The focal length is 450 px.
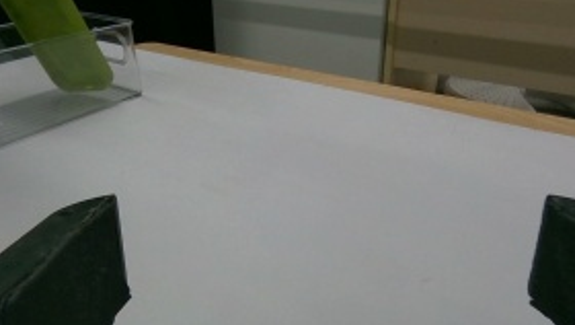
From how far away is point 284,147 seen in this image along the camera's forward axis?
13.86 inches

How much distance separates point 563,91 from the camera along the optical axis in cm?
127.4

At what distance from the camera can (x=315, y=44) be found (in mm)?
1629

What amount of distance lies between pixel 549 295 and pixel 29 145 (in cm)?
38.9

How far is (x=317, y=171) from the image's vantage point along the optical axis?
1.036 ft

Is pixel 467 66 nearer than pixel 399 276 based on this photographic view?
No

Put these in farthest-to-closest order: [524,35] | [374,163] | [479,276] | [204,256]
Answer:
[524,35]
[374,163]
[204,256]
[479,276]

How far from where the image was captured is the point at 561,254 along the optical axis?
3.35 inches

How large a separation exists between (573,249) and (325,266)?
0.510 ft

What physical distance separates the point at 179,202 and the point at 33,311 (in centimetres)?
22.9

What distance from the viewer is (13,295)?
0.187ft

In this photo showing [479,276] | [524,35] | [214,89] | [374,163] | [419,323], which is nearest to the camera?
[419,323]

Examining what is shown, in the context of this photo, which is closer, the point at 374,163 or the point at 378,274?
the point at 378,274

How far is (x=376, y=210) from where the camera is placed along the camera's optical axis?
0.272m

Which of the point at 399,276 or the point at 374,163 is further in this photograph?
the point at 374,163

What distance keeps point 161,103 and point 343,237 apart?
0.877ft

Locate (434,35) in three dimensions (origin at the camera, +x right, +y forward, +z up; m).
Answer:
(0.460, 1.416, 0.394)

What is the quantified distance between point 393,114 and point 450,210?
151 millimetres

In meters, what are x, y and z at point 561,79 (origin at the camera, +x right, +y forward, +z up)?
(0.773, 1.265, 0.233)

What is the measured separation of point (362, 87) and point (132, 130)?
10.33 inches

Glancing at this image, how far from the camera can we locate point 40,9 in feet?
1.326

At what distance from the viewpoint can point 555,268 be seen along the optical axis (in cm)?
8.7

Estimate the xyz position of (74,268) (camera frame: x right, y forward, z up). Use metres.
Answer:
(-0.034, 0.071, -0.017)
